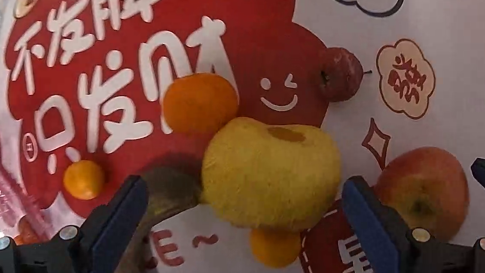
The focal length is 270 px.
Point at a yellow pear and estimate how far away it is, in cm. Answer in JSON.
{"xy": [269, 173], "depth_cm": 10.6}
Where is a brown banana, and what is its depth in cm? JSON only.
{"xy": [158, 203], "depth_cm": 15.6}
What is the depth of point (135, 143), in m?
0.189
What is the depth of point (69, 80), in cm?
20.5
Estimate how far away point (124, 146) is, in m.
0.190
